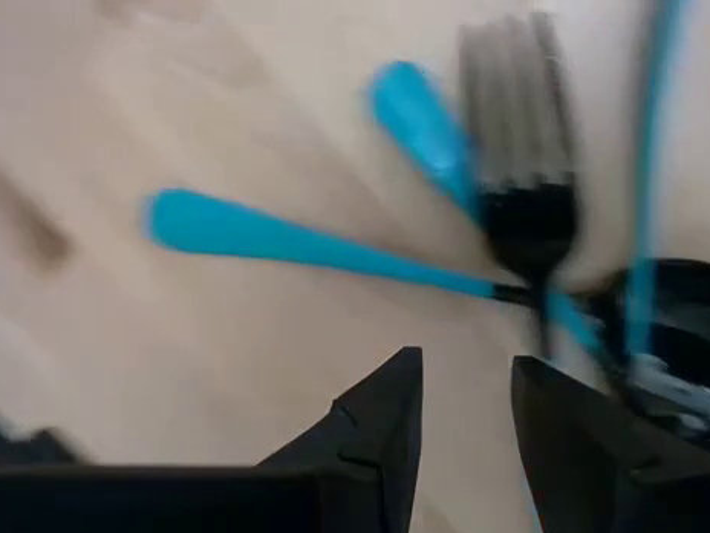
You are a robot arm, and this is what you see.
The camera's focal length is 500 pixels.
How far does the blue handle at [413, 115] sit from the gripper fingertips?
=> about 6.8 centimetres
tcp to the fork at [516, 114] along the approach axis, how far
=> about 4.0 centimetres
In the left-right direction, how far is the fork from the fingers?
=> 1.3 centimetres right
